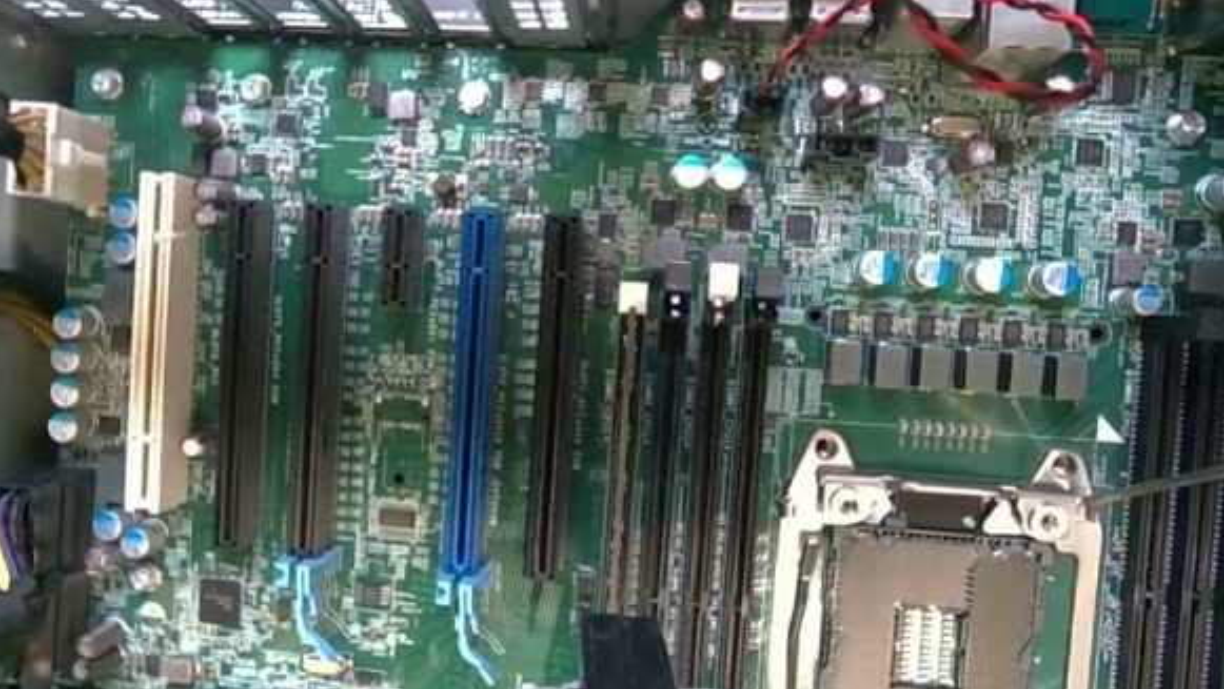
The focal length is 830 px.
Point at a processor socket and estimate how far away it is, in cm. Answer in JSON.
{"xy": [909, 593], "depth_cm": 20.3}
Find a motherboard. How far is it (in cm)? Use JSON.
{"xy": [487, 348], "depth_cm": 20.6}
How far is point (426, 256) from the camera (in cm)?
21.5
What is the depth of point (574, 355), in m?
0.21
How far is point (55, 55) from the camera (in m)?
0.22
